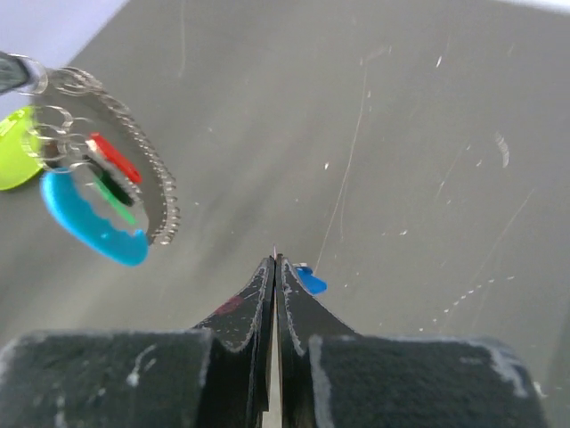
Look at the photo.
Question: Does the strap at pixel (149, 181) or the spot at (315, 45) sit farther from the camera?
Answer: spot at (315, 45)

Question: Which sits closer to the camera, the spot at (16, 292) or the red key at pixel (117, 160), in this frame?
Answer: red key at pixel (117, 160)

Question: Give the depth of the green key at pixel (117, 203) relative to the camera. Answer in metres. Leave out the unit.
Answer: 0.261

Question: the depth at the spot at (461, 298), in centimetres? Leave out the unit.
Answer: 30.9

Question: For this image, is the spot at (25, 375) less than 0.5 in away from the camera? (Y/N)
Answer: N

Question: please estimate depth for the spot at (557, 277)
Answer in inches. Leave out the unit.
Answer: 11.7

